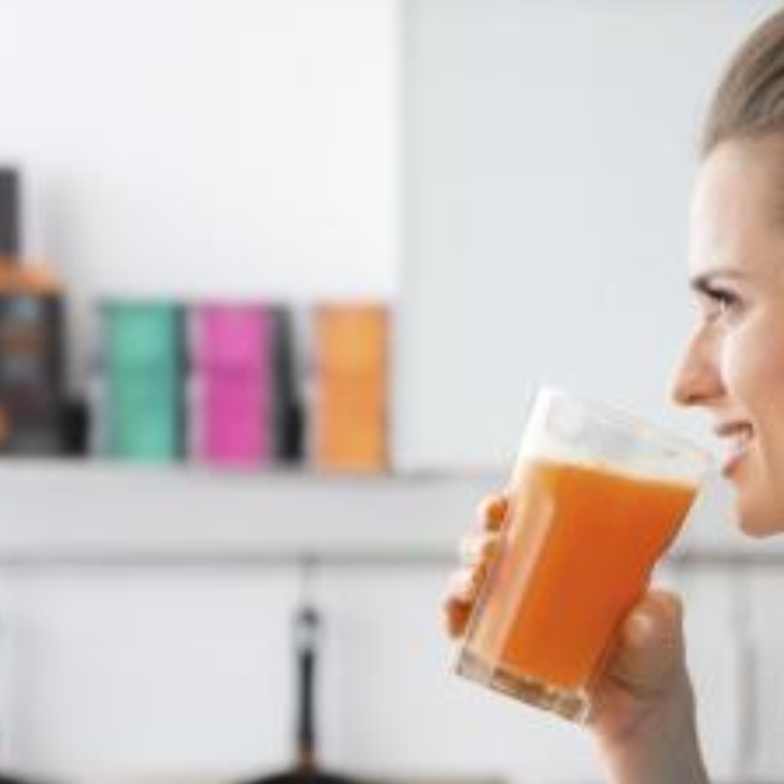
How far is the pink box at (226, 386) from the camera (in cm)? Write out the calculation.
Endpoints: (232, 302), (232, 467)
Real size ≈ 19.6 cm
Size in the image = 467 - 302 = 165 px
Focal length ≈ 2270 px
Depth = focal length * real size / size in the image = 2270 * 19.6 / 165 = 269.6 cm
